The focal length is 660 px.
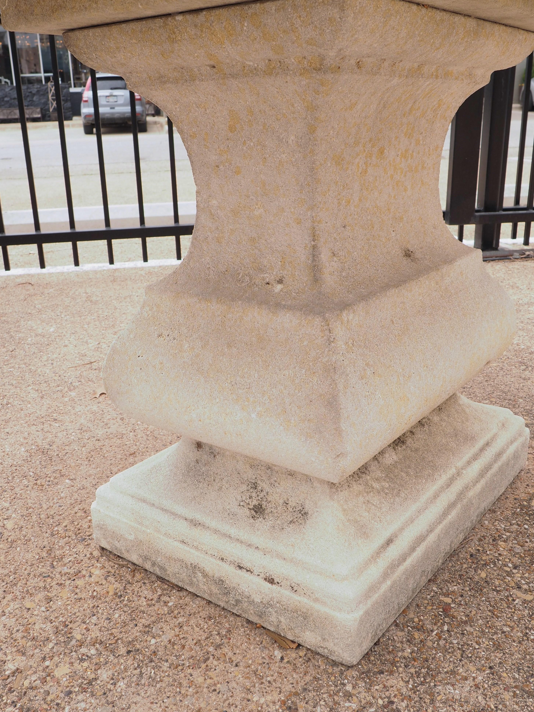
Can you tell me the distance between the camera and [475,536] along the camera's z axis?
1.59 metres

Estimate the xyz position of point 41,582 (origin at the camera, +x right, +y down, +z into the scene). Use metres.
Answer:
(-0.51, 0.51, 1.48)

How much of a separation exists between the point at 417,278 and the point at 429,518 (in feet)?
1.75

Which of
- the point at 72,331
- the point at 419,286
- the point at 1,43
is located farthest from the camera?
the point at 1,43

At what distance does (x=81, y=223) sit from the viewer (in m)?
4.84

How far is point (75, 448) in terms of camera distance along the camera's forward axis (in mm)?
2075

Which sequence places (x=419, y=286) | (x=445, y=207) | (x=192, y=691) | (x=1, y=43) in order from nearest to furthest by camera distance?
1. (x=192, y=691)
2. (x=419, y=286)
3. (x=445, y=207)
4. (x=1, y=43)

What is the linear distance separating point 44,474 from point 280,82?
4.31 ft

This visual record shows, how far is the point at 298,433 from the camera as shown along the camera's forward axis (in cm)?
124

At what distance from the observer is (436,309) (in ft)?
4.98

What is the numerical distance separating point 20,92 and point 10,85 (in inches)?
916

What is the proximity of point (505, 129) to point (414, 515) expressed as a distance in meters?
3.12

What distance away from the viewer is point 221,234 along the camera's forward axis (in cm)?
144

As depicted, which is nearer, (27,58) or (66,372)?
(66,372)

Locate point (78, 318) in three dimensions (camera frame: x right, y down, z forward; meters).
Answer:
(-0.94, -0.18, 3.30)

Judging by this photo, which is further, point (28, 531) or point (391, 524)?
point (28, 531)

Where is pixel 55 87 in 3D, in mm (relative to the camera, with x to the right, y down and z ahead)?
(-1021, -1297, 3235)

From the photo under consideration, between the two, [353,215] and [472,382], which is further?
[472,382]

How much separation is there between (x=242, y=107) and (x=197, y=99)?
0.37ft

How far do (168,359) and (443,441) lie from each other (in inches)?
28.6

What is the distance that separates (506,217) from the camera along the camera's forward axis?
400cm

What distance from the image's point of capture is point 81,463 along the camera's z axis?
1.99 m

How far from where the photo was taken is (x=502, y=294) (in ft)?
5.84
